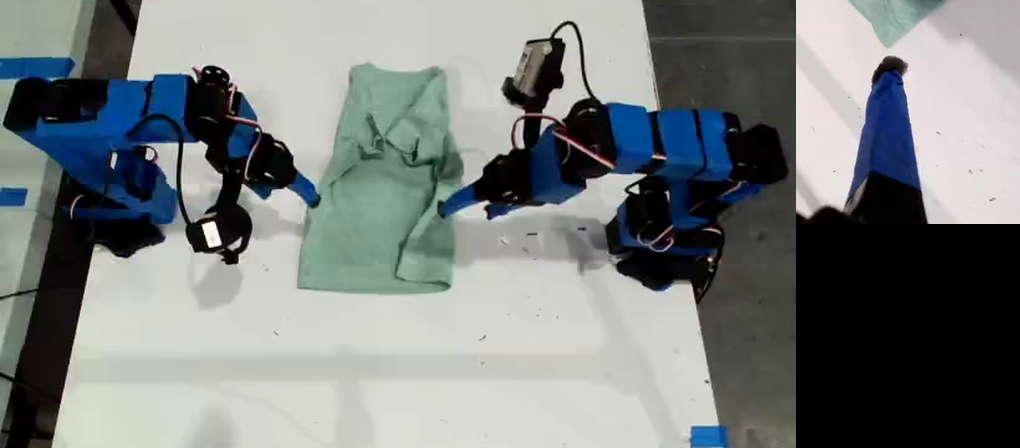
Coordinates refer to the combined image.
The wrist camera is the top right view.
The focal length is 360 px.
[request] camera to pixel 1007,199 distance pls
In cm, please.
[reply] 26.8 cm
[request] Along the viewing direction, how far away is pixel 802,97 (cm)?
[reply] 36.1 cm
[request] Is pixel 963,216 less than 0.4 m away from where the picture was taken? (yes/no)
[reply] Yes
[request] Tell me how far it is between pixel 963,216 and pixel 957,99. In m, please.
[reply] 0.103 m
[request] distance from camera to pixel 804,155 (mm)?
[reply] 407 mm
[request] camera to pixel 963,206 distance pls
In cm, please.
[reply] 29.5 cm
